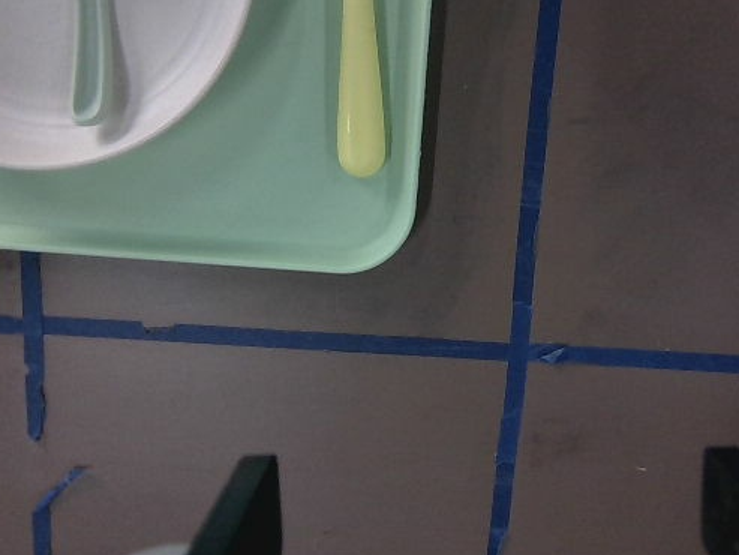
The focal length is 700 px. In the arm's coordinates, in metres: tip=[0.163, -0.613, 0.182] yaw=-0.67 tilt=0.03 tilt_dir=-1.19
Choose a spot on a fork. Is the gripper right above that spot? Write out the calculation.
Fork: pixel (360, 53)
Spot straight below the gripper: (451, 287)
Gap right in the picture ≈ -0.039 m
Gap up in the picture ≈ 0.114 m
Picture right, in the arm's axes = (cos(yaw), sin(yaw)) = (cos(-0.67), sin(-0.67)) = (0.784, -0.621)
Picture up, in the arm's axes = (-sin(yaw), cos(yaw)) = (0.621, 0.784)
Move = gap right × picture right + gap up × picture up = -0.039 × (0.784, -0.621) + 0.114 × (0.621, 0.784) = (0.040, 0.114) m
Target = tip + move = (0.163, -0.613) + (0.040, 0.114) = (0.203, -0.499) m
Distance to move = √(0.040² + 0.114²) = 0.121 m
Lined up (within 0.02 m)? 0.121 ≥ 0.02, so no
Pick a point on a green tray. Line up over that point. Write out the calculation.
Green tray: pixel (243, 185)
Spot straight below the gripper: (451, 287)
Gap right in the picture ≈ -0.100 m
Gap up in the picture ≈ 0.055 m
Picture right, in the arm's axes = (cos(yaw), sin(yaw)) = (cos(-0.67), sin(-0.67)) = (0.784, -0.621)
Picture up, in the arm's axes = (-sin(yaw), cos(yaw)) = (0.621, 0.784)
Move = gap right × picture right + gap up × picture up = -0.100 × (0.784, -0.621) + 0.055 × (0.621, 0.784) = (-0.044, 0.105) m
Target = tip + move = (0.163, -0.613) + (-0.044, 0.105) = (0.119, -0.508) m
Distance to move = √((-0.044)² + 0.105²) = 0.114 m
Already lined up (within 0.02 m)? 0.114 ≥ 0.02, so no
